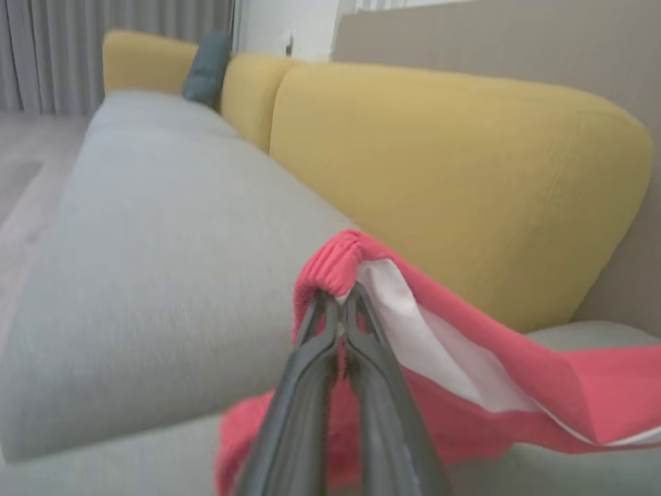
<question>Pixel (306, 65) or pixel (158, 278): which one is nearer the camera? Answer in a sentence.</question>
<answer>Pixel (158, 278) is the nearer one.</answer>
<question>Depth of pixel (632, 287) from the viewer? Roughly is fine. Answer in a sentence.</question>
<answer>Its depth is about 24 inches.</answer>
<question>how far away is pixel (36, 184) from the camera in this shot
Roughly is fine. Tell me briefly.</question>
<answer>Close to 56 inches.</answer>
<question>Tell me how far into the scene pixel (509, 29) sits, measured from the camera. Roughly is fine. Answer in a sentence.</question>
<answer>I'd estimate 32 inches.</answer>
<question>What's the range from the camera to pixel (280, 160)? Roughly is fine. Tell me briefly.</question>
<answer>About 49 inches.</answer>
